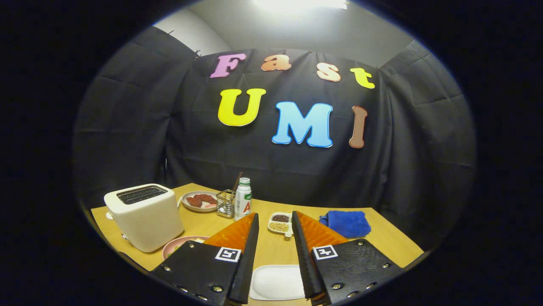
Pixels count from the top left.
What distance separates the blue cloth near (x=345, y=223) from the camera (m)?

0.385m, roughly.

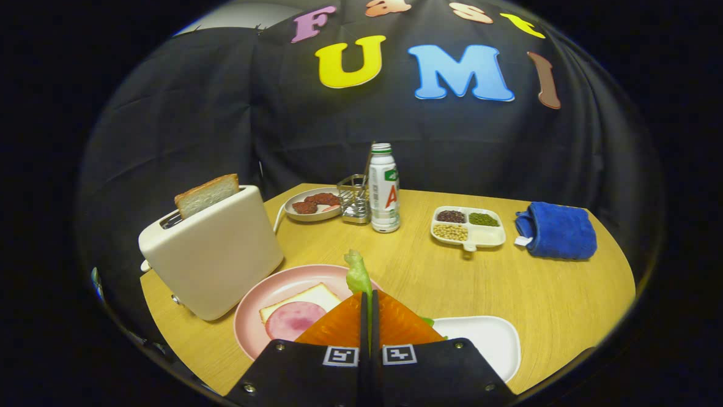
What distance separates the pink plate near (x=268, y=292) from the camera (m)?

0.249m, roughly.

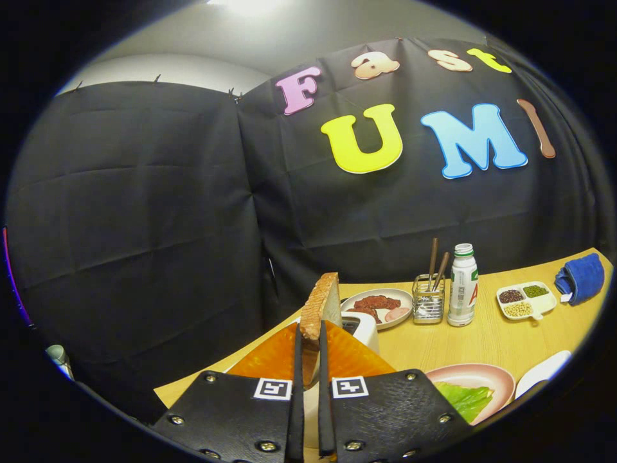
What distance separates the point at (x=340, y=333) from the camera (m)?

0.114m, roughly.

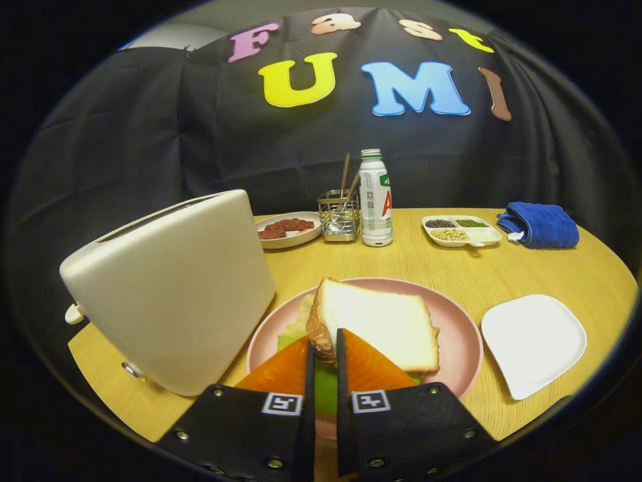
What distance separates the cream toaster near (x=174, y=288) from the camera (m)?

0.128m, roughly.

